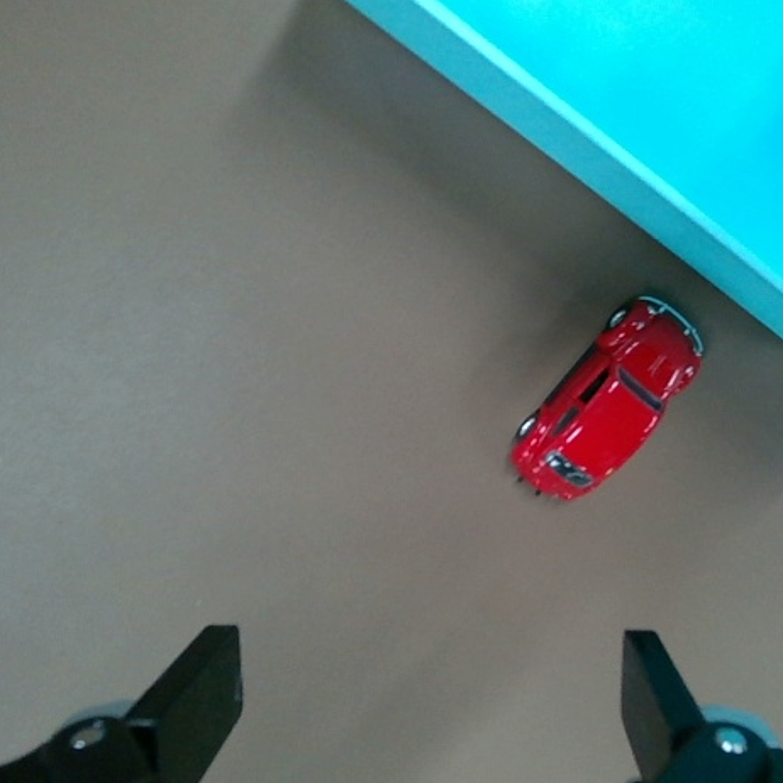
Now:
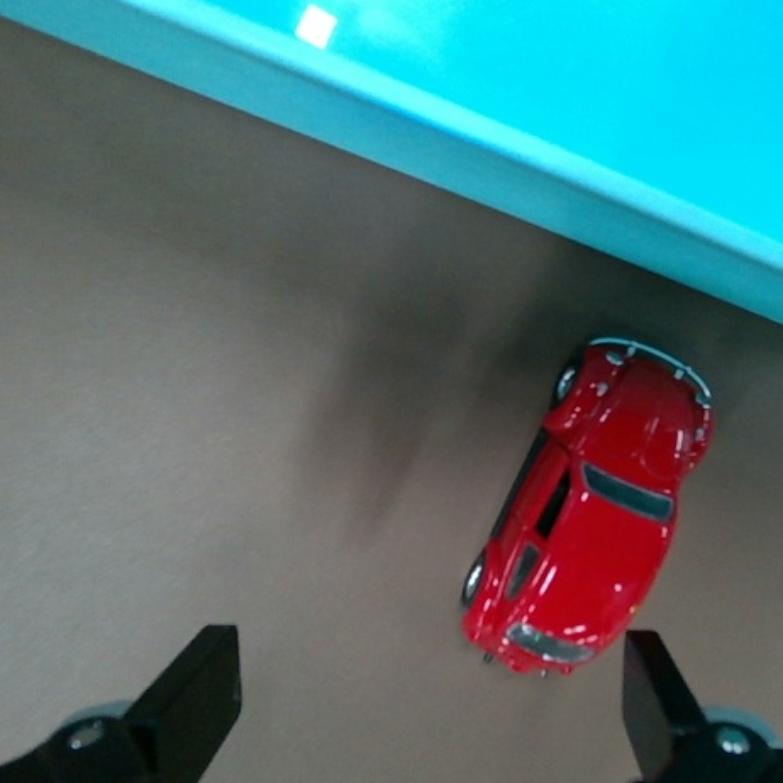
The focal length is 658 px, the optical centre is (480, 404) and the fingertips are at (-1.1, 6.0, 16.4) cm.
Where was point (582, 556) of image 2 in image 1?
[601, 421]
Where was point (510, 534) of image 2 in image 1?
[559, 401]
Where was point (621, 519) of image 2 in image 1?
[631, 404]
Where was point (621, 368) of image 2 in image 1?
[654, 317]
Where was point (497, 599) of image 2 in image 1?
[542, 438]
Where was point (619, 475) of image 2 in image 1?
[637, 379]
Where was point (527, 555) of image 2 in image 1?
[570, 412]
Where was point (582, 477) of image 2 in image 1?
[616, 373]
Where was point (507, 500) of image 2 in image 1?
[560, 382]
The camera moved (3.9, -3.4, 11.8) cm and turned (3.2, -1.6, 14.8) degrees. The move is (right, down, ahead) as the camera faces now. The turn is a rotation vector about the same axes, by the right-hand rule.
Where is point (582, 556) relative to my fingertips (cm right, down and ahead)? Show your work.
Match in image 1: (601, 421)
Lens distortion: small
Without the rotation = (601, 421) rotated by (-3.2, 1.6, -14.8) degrees = (625, 424)
Parallax in y = 424 - 556 = -132 px
Pixels from centre = 424 - 404 = 20 px
Depth = (focal length × move down - pixels from centre × move ahead) / parallax = (658 × (-3.4) - 20 × 11.8) / (-132) = (-2237.2 - 236) / (-132) = -2473.2 / (-132) = 18.7 cm
Right of the camera = (x - centre x) × depth / focal length = (582 - 480) × 18.7 / 658 = 2.9 cm
Down from the camera = (y - centre y) × depth / focal length = (556 - 404) × 18.7 / 658 = 4.3 cm
Offset = (right, down, depth) - fingertips = (2.9, 4.3, 18.7) - (-1.1, 6.0, 16.4) = (4.0, -1.7, 2.3) cm
Between the fingers? no
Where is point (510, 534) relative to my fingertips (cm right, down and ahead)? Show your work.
Match in image 1: (559, 401)
Lens distortion: small
Without the rotation = (559, 401) rotated by (-3.2, 1.6, -14.8) degrees = (579, 415)
Parallax in y = 415 - 534 = -119 px
Pixels from centre = 415 - 404 = 11 px
Depth = (focal length × move down - pixels from centre × move ahead) / parallax = (658 × (-3.4) - 11 × 11.8) / (-119) = (-2237.2 - 129.8) / (-119) = -2367 / (-119) = 19.9 cm
Right of the camera = (x - centre x) × depth / focal length = (510 - 480) × 19.9 / 658 = 0.9 cm
Down from the camera = (y - centre y) × depth / focal length = (534 - 404) × 19.9 / 658 = 3.9 cm
Offset = (right, down, depth) - fingertips = (0.9, 3.9, 19.9) - (-1.1, 6.0, 16.4) = (2.0, -2.1, 3.5) cm
Between the fingers? no
